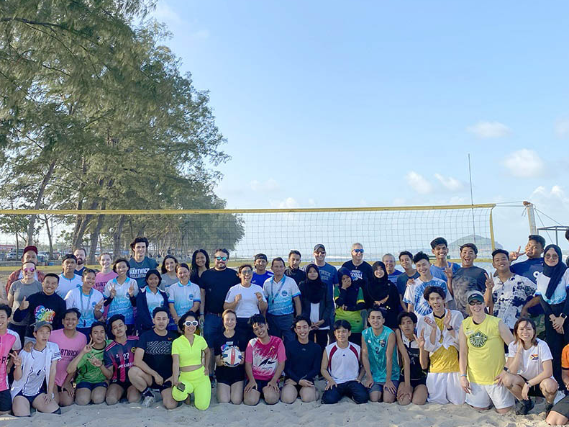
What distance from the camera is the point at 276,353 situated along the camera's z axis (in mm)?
4917

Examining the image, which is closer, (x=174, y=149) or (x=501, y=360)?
(x=501, y=360)

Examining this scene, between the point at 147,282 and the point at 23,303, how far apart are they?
3.76 feet

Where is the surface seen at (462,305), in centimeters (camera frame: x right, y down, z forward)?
(171, 89, 510)

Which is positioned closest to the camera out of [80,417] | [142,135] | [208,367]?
[80,417]

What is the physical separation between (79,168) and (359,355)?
15332 millimetres

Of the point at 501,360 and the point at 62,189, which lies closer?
the point at 501,360

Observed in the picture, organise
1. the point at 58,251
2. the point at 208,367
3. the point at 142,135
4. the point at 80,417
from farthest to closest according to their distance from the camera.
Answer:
the point at 142,135
the point at 58,251
the point at 208,367
the point at 80,417

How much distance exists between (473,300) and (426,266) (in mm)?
745

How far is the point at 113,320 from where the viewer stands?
4.80 m

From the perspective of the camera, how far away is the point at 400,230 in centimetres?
852

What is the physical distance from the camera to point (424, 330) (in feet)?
15.7

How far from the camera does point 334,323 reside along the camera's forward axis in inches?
199

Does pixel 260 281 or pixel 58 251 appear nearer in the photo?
pixel 260 281

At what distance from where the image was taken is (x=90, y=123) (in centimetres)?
1459

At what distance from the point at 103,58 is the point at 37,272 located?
370 cm

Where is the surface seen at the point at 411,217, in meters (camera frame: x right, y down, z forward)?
(2.03, 0.07, 8.40)

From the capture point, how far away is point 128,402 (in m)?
4.74

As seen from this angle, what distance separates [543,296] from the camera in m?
4.62

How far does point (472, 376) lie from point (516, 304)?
770mm

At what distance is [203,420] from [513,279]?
9.84ft

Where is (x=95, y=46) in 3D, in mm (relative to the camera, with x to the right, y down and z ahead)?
(-2848, -2511, 7586)

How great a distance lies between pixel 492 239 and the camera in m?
7.82
